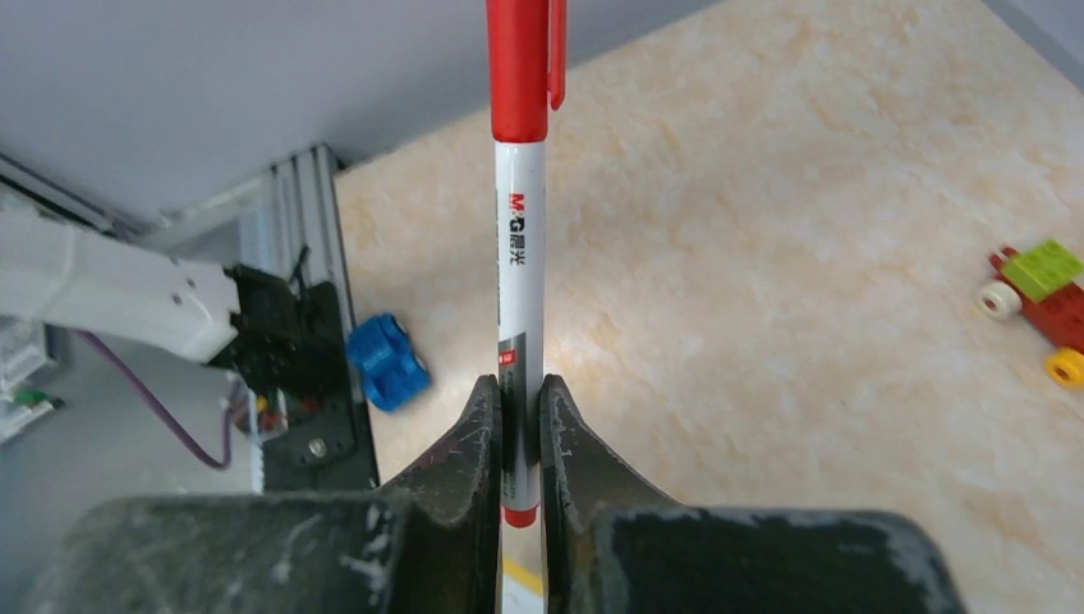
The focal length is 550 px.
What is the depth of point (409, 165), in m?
0.655
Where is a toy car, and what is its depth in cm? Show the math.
Location: (385, 361)
Endpoints: (363, 323), (406, 400)
Apparent span = sqrt((406 - 363)**2 + (400 - 323)**2) = 88 px
Real span ~ 8.8 cm
Distance from the camera = focal length * real span / apparent span = 550 * 8.8 / 88 = 55.0 cm
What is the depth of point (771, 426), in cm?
43.9
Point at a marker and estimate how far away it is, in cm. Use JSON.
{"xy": [520, 175], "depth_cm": 10.6}
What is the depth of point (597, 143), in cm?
59.2
